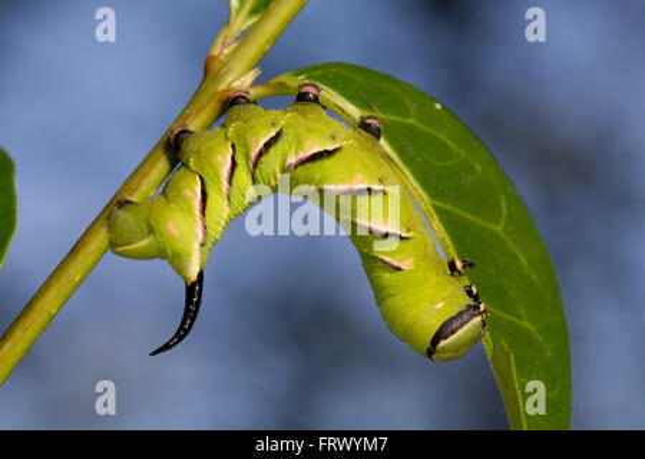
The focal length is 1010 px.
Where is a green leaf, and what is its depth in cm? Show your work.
Location: (467, 227)
Opposite edges: (344, 63), (568, 425)
Span in the image = √((568 − 344)² + (425 − 63)²) = 426 px
Physical span ≈ 6.2 cm
Depth = focal length × physical span / span in the image = 1010 × 6.2 / 426 = 14.7 cm
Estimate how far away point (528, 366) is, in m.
0.147
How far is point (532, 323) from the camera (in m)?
0.146
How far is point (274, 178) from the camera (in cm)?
15.6
